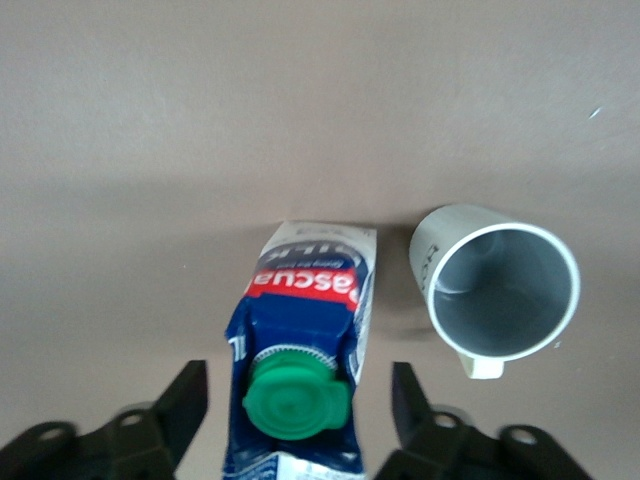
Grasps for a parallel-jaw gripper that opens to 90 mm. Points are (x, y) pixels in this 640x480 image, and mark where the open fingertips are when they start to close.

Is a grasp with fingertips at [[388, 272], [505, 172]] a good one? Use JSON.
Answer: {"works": false, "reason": "slips"}

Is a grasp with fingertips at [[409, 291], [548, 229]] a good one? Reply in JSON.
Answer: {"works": true}

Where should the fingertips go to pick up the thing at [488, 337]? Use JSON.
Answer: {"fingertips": [[415, 289], [502, 210]]}

